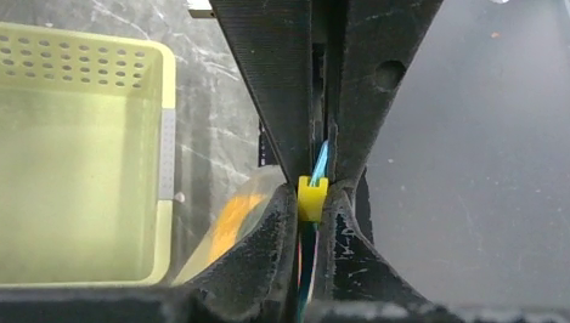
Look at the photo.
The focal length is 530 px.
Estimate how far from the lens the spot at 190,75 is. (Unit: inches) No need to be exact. 22 in.
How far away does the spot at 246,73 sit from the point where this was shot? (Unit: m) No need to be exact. 0.12 m.
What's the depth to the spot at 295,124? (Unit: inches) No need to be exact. 5 in.
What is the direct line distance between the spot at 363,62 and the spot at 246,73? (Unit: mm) 28 mm.
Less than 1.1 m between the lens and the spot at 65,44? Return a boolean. True
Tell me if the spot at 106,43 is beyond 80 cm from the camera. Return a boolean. False
